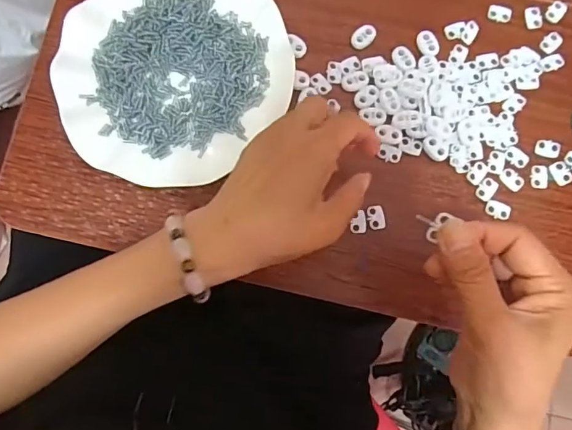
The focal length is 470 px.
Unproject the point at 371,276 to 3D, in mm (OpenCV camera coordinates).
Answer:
(68, 49, 383)

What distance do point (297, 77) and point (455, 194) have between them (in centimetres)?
16.0

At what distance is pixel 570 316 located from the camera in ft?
0.85

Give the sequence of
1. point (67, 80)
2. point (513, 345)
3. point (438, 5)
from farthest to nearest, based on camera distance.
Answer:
1. point (438, 5)
2. point (67, 80)
3. point (513, 345)

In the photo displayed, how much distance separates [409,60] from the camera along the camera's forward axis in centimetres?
39.9

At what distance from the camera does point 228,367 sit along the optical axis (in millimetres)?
386

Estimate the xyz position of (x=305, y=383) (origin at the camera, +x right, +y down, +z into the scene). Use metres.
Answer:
(0.016, 0.148, 0.415)

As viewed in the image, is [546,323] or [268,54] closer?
[546,323]

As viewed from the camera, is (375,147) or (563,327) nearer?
(563,327)

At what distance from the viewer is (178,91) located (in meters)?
0.38

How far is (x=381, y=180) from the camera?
1.275 feet

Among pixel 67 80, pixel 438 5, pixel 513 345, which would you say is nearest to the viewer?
pixel 513 345

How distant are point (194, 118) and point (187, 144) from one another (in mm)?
23

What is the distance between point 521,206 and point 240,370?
0.862ft

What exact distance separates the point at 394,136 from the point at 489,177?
82 millimetres

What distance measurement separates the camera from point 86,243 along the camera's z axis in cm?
37.2

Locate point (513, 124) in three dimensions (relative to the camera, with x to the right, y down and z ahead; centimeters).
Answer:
(18.4, -7.4, 39.8)

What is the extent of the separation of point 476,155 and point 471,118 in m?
0.03

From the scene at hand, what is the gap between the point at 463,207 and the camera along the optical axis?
0.39 m

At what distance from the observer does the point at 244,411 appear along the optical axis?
38.6 centimetres

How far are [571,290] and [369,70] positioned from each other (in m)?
0.22

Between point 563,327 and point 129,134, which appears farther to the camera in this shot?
point 129,134

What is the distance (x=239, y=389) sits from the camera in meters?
0.39
